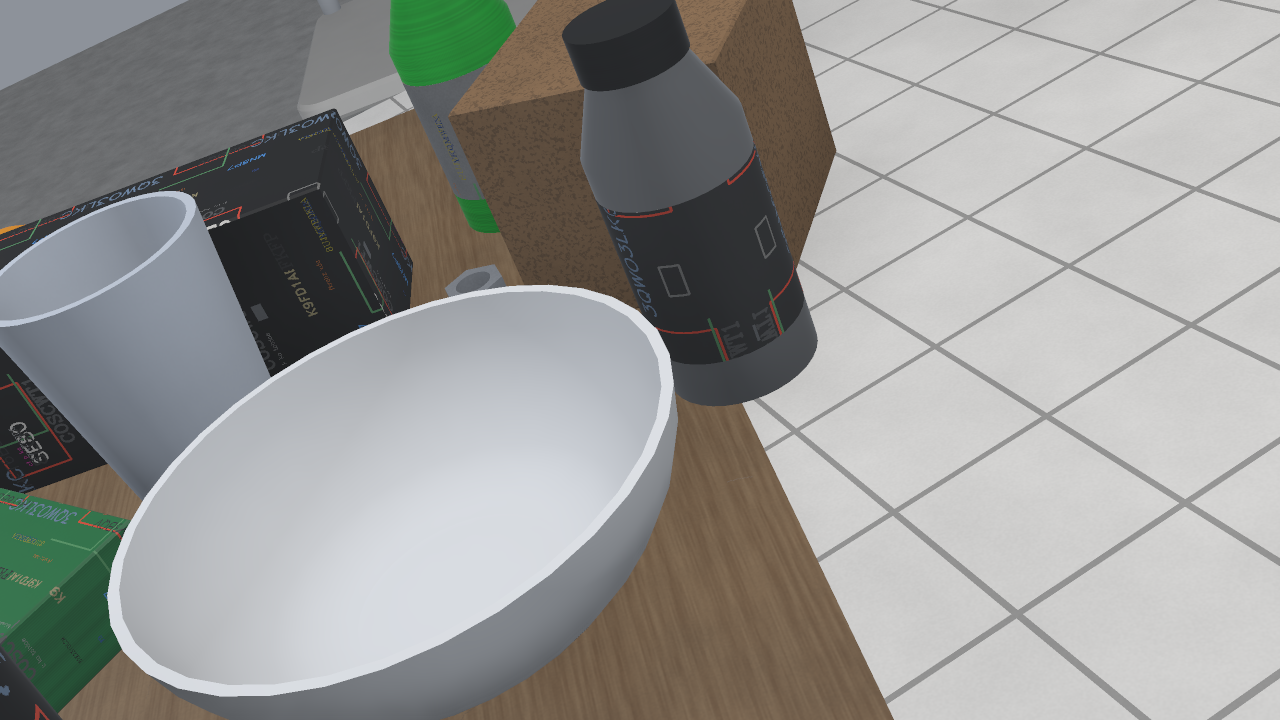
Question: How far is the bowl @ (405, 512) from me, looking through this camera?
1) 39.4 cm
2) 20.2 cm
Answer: 1

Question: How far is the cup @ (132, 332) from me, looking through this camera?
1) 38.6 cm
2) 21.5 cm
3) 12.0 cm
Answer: 1

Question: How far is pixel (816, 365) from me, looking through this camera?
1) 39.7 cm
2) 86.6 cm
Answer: 1

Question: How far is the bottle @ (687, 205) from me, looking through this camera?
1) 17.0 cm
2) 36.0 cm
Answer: 2

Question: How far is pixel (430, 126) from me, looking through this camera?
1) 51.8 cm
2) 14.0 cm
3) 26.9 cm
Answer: 1

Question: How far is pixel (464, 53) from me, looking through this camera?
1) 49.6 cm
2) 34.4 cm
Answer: 1

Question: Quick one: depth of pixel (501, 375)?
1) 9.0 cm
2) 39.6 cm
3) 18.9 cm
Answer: 2

